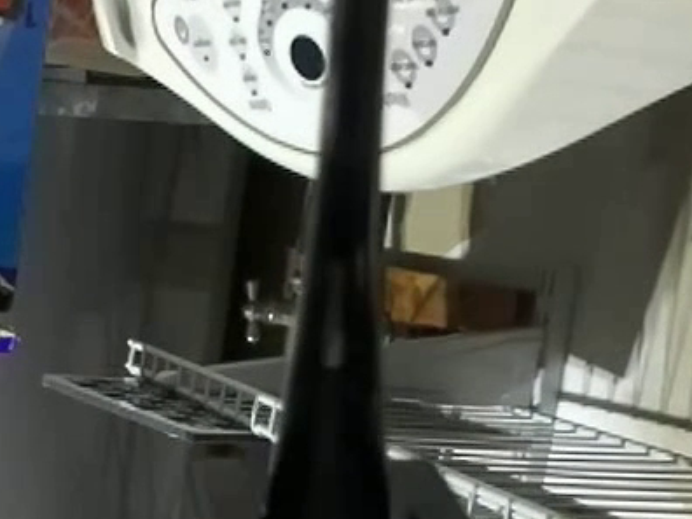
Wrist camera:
1. For this image, determine the depth of point 175,107. Answer in a sentence.
Point 175,107 sits 1180 millimeters from the camera.
2. Distance of point 612,76 relative to point 629,207? Answer in a sentence.
distance from point 629,207 to point 612,76 is roughly 402 millimeters
3. Estimate the distance between the camera and point 629,207. Answer in a sentence.
From where the picture was taken, point 629,207 is about 955 millimeters away.
4. Check whether point 505,390 lies at a greater depth than point 612,76. (yes/no)
yes
5. From the camera's point of view, is point 416,388 or point 208,236 farther away? Answer in a sentence.
Between point 208,236 and point 416,388, the one lying at greater depth is point 208,236.
6. Would point 280,256 be more than 800 millimeters from the camera in this shot? (yes/no)
yes
7. Taking depth into account, what's the distance between point 208,236 and point 416,388? Answer in a sentence.
The estimated distance from point 416,388 to point 208,236 is 499 millimeters.
